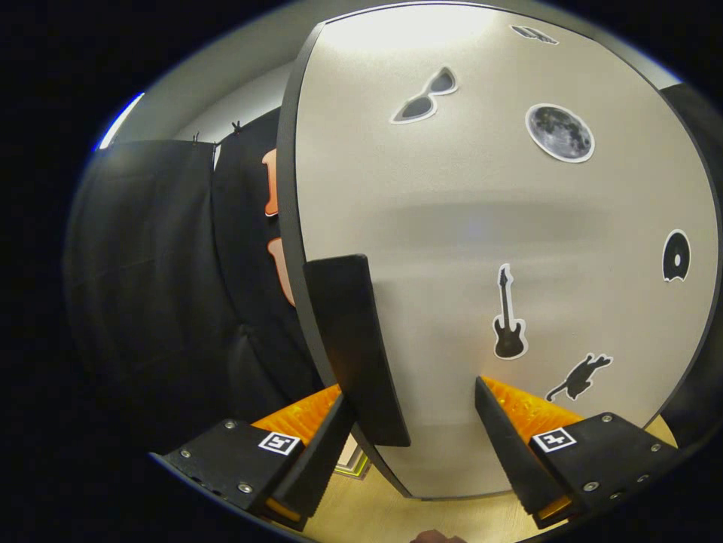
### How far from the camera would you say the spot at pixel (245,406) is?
Approx. 74.7 cm.

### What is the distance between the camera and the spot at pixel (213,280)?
Approx. 82.6 cm.

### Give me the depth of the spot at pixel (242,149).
Approx. 81.5 cm.

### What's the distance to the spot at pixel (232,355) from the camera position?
Approx. 79.5 cm.

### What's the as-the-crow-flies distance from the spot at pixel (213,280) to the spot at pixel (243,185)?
Approx. 41.5 cm.

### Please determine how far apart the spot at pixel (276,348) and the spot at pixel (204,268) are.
Approx. 43.9 cm.

